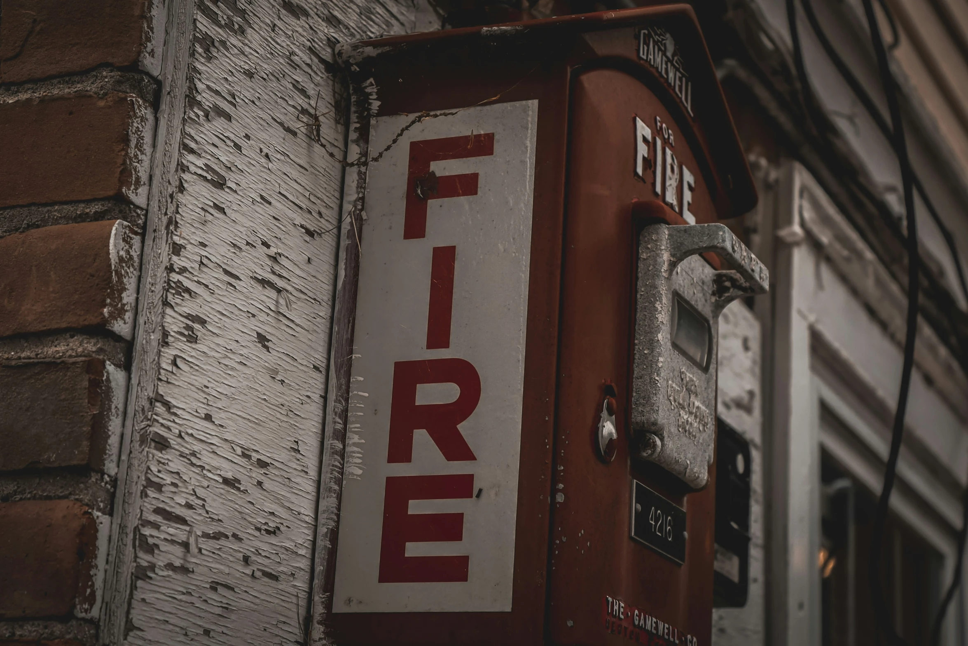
Estimate how far from the lens the galvanized metal handle is.
Looks like 91.0 centimeters.
In the actual world, the number plate '4216' @ <658, 523> is how far from the spot at <20, 124>?
approx 39.3 centimeters
Estimate the distance from the camera to the number plate '4216'.
Maybe 91.8 centimeters.
Please tell me the depth of the keyhole lock as seen from the camera.
Approximately 87.4 centimeters.
Please estimate how far the white enamel sign @ <438, 364> lies from the metal pull lever @ <683, 342>.
My estimate is 14.7 centimeters.
Could you estimate how far the metal pull lever @ <683, 342> is from the camera?
Its depth is about 93.8 centimeters.
